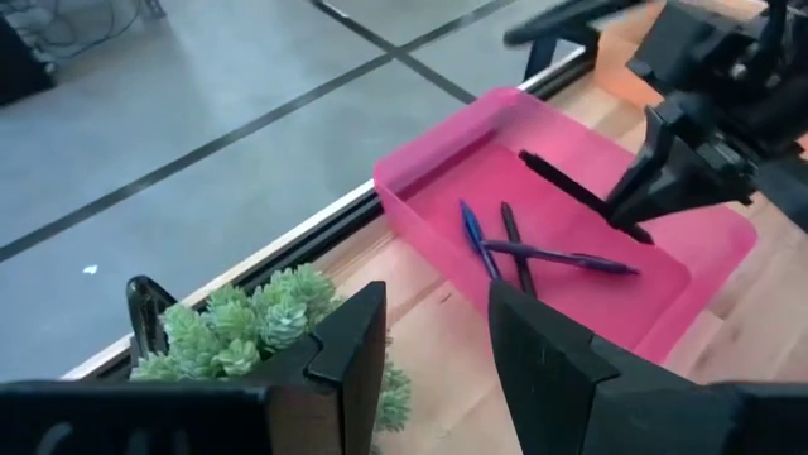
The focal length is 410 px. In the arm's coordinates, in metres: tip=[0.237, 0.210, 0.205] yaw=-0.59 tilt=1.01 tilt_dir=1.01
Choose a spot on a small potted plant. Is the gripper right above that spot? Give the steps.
Small potted plant: at (254, 330)
Going straight down, the gripper lands: below the picture
Error right in the picture ≈ -0.090 m
Error up in the picture ≈ 0.034 m
Picture right, in the arm's axes = (cos(yaw), sin(yaw)) = (cos(-0.59), sin(-0.59)) = (0.831, -0.556)
Picture up, in the arm's axes = (-sin(yaw), cos(yaw)) = (0.556, 0.831)
Move = error right · picture right + error up · picture up = -0.090 · (0.831, -0.556) + 0.034 · (0.556, 0.831) = (-0.056, 0.078) m
Target = tip + move = (0.237, 0.210) + (-0.056, 0.078) = (0.181, 0.288) m
Distance to move = √((-0.056)² + 0.078²) = 0.096 m
Lined up (within 0.02 m)? 0.096 ≥ 0.02, so no
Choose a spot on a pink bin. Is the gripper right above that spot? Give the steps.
Pink bin: at (429, 152)
Going straight down, the gripper lands: below the picture
Error right in the picture ≈ 0.004 m
Error up in the picture ≈ 0.263 m
Picture right, in the arm's axes = (cos(yaw), sin(yaw)) = (cos(-0.59), sin(-0.59)) = (0.831, -0.556)
Picture up, in the arm's axes = (-sin(yaw), cos(yaw)) = (0.556, 0.831)
Move = error right · picture right + error up · picture up = 0.004 · (0.831, -0.556) + 0.263 · (0.556, 0.831) = (0.150, 0.216) m
Target = tip + move = (0.237, 0.210) + (0.150, 0.216) = (0.387, 0.426) m
Distance to move = √(0.150² + 0.216²) = 0.263 m
Lined up (within 0.02 m)? 0.263 ≥ 0.02, so no
